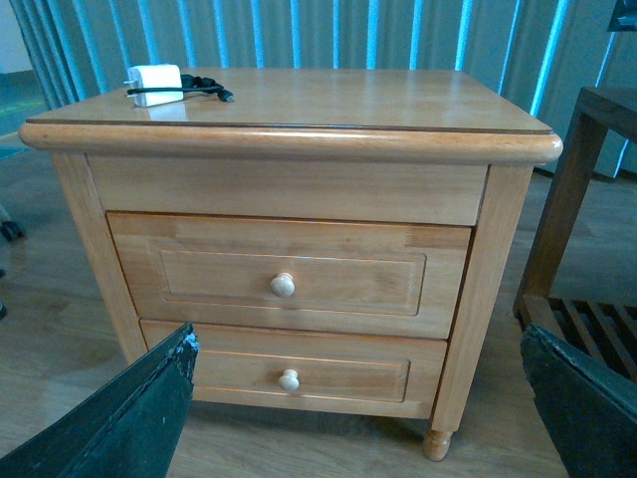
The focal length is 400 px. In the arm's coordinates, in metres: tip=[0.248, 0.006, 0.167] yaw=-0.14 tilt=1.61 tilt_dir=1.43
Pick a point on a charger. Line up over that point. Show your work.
Charger: pixel (156, 84)
Going straight down, the gripper lands: below the picture
Error right in the picture ≈ -0.169 m
Error up in the picture ≈ 0.341 m
Picture right, in the arm's axes = (cos(yaw), sin(yaw)) = (cos(-0.14), sin(-0.14)) = (0.990, -0.140)
Picture up, in the arm's axes = (-sin(yaw), cos(yaw)) = (0.140, 0.990)
Move = error right · picture right + error up · picture up = -0.169 · (0.990, -0.140) + 0.341 · (0.140, 0.990) = (-0.120, 0.361) m
New position = tip + move = (0.248, 0.006) + (-0.120, 0.361) = (0.128, 0.367) m
Distance to move = √((-0.120)² + 0.361²) = 0.380 m
Already lined up (within 0.02 m)? 0.380 ≥ 0.02, so no
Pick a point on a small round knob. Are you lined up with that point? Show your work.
Small round knob: pixel (283, 284)
Going straight down, the gripper lands: below the picture
Error right in the picture ≈ -0.049 m
Error up in the picture ≈ 0.265 m
Picture right, in the arm's axes = (cos(yaw), sin(yaw)) = (cos(-0.14), sin(-0.14)) = (0.990, -0.140)
Picture up, in the arm's axes = (-sin(yaw), cos(yaw)) = (0.140, 0.990)
Move = error right · picture right + error up · picture up = -0.049 · (0.990, -0.140) + 0.265 · (0.140, 0.990) = (-0.011, 0.269) m
New position = tip + move = (0.248, 0.006) + (-0.011, 0.269) = (0.237, 0.275) m
Distance to move = √((-0.011)² + 0.269²) = 0.269 m
Lined up (within 0.02 m)? 0.269 ≥ 0.02, so no
